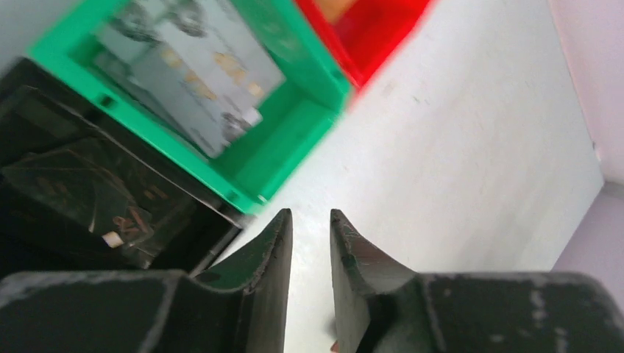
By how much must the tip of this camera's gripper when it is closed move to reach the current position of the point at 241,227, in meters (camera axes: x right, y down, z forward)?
(-0.059, 0.024, 0.119)

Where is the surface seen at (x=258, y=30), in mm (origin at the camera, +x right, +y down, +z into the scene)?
(-41, -110, 235)

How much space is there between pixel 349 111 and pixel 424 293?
0.315 metres

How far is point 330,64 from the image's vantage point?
218 millimetres

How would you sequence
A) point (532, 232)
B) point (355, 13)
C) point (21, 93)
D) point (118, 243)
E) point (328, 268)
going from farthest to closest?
point (532, 232) → point (328, 268) → point (355, 13) → point (118, 243) → point (21, 93)

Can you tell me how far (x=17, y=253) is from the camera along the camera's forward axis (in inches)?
8.03

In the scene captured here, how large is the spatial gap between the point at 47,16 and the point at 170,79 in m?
0.076

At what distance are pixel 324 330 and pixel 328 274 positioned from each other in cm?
9.0

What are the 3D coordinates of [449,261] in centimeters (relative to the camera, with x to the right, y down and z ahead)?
(23.2, 14.2, 53.7)

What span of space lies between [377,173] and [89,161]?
287 mm

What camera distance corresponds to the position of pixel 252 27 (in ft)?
0.779

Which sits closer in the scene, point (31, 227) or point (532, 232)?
point (31, 227)

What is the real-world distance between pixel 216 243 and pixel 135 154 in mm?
113

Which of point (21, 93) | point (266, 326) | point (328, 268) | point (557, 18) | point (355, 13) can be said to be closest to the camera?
point (266, 326)

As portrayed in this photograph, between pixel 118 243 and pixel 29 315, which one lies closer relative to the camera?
pixel 29 315

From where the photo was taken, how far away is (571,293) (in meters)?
0.032

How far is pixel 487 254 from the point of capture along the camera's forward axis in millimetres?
601

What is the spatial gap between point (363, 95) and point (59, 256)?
11.75 inches

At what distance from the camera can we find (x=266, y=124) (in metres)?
0.286

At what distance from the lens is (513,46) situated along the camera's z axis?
0.446 m

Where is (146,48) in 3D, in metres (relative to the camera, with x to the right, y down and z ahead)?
(-0.114, -0.088, 0.213)

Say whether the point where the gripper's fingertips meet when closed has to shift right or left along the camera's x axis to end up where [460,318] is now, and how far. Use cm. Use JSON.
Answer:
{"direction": "right", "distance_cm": 1.6}

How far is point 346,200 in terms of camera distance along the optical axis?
0.373 m

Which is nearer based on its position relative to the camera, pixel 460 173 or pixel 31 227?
pixel 31 227

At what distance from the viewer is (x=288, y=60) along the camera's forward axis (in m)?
0.247

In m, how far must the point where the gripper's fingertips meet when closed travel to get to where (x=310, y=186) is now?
0.190

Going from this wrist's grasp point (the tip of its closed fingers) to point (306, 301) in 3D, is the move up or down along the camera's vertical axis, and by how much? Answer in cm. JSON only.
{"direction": "down", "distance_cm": 13.6}
